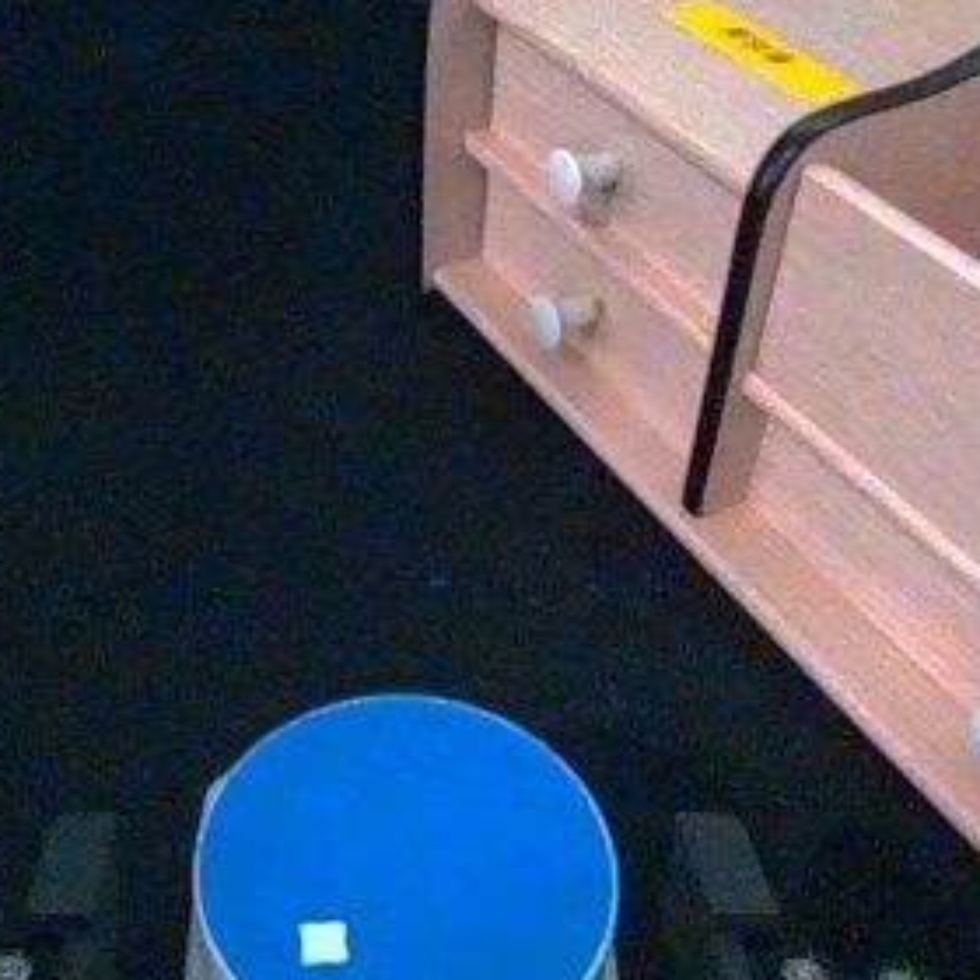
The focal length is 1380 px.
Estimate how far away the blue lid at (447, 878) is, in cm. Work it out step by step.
Physical span ≈ 5.2 cm
Opposite edges: (197, 878), (617, 878)
Apparent span = 617 - 197 = 420 px
Distance = focal length * physical span / apparent span = 1380 * 5.2 / 420 = 17.1 cm
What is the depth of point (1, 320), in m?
0.360
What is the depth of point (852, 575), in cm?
26.9
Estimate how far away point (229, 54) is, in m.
0.483
